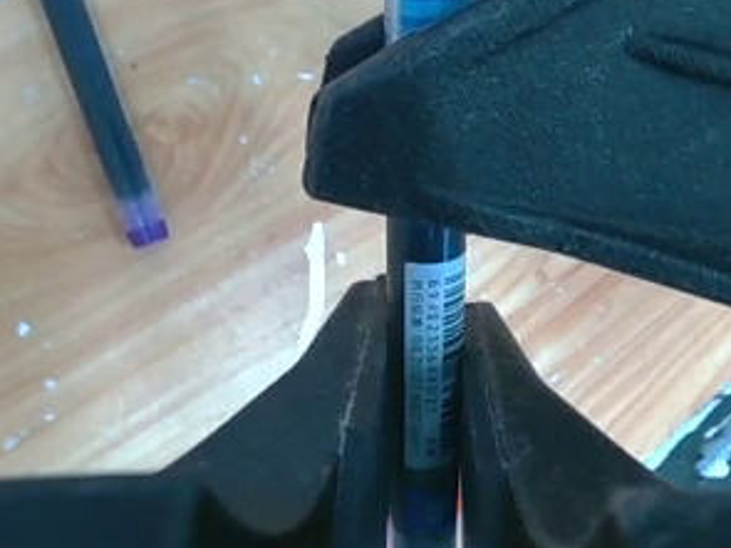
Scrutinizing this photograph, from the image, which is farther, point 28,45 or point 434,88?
point 28,45

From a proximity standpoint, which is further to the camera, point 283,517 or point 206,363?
point 206,363

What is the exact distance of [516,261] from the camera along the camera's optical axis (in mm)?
292

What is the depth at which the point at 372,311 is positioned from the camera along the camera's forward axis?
0.433 feet

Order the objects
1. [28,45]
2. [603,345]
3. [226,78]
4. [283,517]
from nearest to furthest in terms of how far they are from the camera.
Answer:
[283,517] < [28,45] < [226,78] < [603,345]

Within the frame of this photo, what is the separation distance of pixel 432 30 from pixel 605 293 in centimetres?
22.3

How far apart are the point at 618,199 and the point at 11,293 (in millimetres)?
168

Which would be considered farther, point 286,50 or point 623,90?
point 286,50

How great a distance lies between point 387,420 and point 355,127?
4.5cm

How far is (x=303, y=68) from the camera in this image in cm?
25.9

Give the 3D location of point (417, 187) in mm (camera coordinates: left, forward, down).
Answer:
(-5, 101, -9)

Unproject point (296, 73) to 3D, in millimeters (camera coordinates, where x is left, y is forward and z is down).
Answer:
(18, 258, -54)

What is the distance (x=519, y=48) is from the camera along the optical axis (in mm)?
94

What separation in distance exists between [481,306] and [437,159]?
4.2cm

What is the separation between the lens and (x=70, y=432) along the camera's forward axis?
237mm

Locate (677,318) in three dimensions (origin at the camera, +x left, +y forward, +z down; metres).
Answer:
(-0.105, 0.321, 0.015)

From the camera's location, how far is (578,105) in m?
0.10

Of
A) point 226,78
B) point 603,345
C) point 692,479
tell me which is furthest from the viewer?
point 692,479

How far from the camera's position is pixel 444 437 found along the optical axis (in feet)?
0.41

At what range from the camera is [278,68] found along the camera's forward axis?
0.838 ft

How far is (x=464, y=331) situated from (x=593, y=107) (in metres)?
0.04

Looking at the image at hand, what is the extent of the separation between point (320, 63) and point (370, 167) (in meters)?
0.17

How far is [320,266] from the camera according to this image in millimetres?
264
